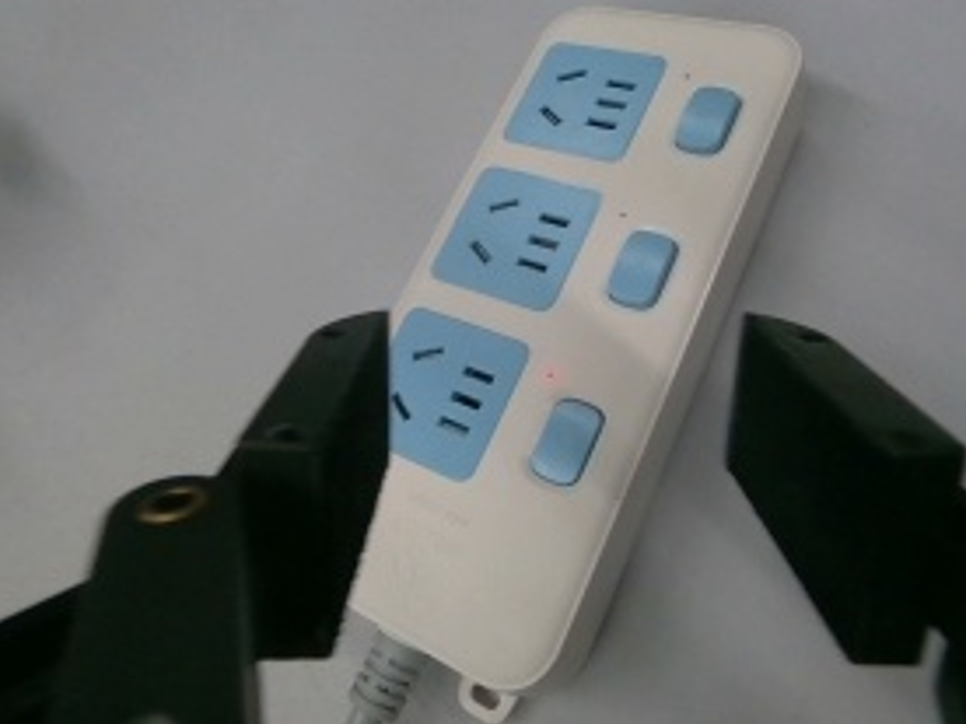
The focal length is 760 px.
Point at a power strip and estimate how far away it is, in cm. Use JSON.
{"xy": [561, 309], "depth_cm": 17.2}
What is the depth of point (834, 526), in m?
0.080
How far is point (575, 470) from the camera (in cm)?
15.6
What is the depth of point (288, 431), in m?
0.075
